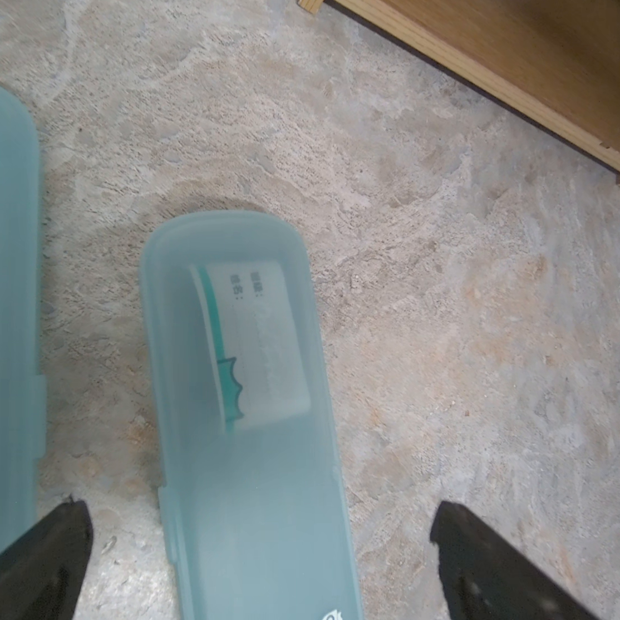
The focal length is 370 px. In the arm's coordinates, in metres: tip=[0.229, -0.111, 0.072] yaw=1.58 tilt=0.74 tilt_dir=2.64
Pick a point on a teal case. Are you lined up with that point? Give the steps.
Teal case: pixel (254, 514)
Spot straight below the gripper: (212, 467)
Gap right in the picture ~ 0.017 m
Gap up in the picture ~ -0.018 m
Picture right, in the arm's axes = (cos(yaw), sin(yaw)) = (cos(1.58), sin(1.58)) = (-0.009, 1.000)
Picture up, in the arm's axes = (-sin(yaw), cos(yaw)) = (-1.000, -0.009)
Move = gap right * picture right + gap up * picture up = 0.017 * (-0.009, 1.000) + (-0.018) * (-1.000, -0.009) = (0.018, 0.017) m
New position = tip + move = (0.229, -0.111) + (0.018, 0.017) = (0.247, -0.094) m
Distance to move = sqrt(0.018**2 + 0.017**2) = 0.025 m
Lined up (within 0.02 m)? 0.025 >= 0.02, so no
